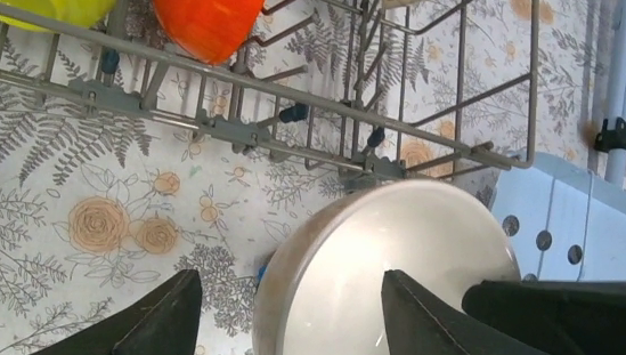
The surface at x=335, y=217 is how far from the camera? [cm] Digits only.

15.9

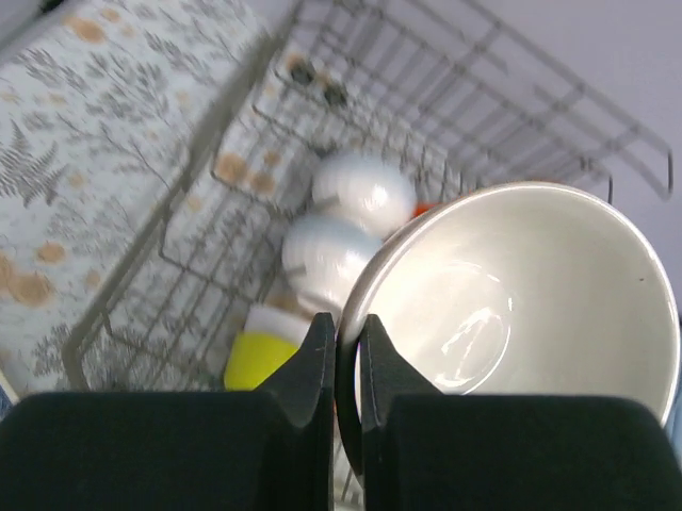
The surface at x=559, y=316 is how far from the camera? [cm] Digits only.

17.5

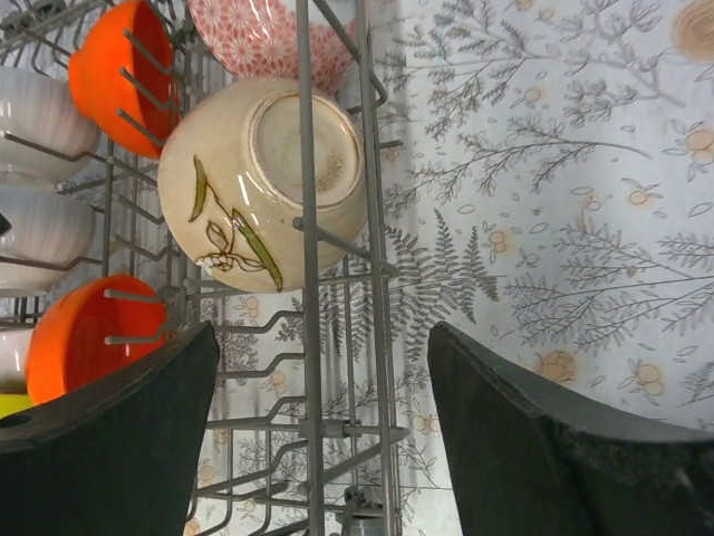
The surface at x=433, y=208 is how far from the camera? [cm] Digits only.

32.4

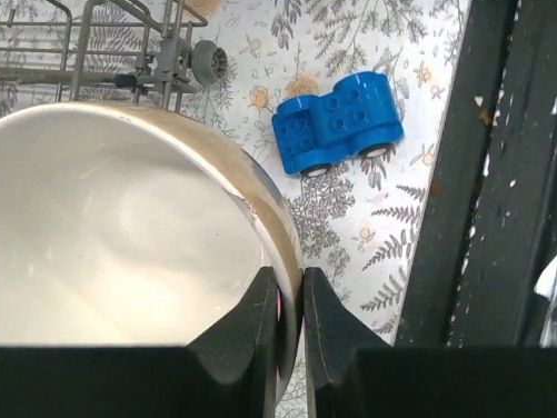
The surface at x=340, y=106 is how far from the camera? [cm] Digits only.

34.1

